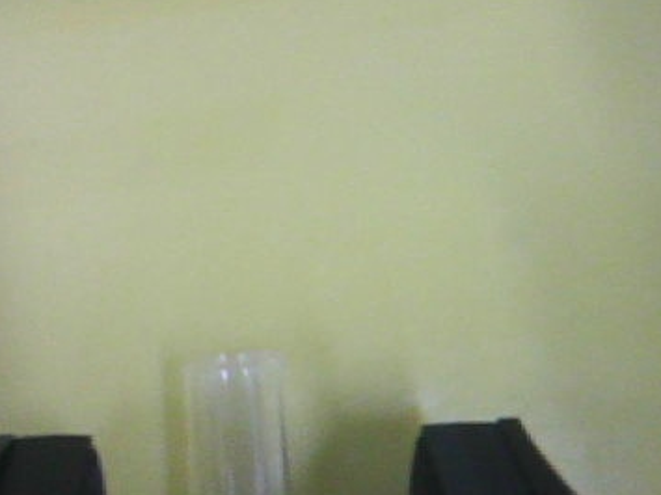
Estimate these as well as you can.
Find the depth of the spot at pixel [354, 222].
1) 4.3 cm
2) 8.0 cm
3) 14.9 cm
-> 3) 14.9 cm
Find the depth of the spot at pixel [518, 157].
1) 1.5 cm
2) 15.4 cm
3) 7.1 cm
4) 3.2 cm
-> 2) 15.4 cm
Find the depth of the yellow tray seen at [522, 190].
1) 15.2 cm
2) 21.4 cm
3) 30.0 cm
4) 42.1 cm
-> 1) 15.2 cm
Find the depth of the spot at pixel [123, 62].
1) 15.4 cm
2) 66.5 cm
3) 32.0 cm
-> 1) 15.4 cm
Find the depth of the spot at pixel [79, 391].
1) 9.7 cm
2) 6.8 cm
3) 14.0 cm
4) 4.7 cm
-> 3) 14.0 cm
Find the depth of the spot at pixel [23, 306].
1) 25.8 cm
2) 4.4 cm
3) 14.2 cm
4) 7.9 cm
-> 3) 14.2 cm
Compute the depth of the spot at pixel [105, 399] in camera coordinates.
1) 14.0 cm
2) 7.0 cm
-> 1) 14.0 cm
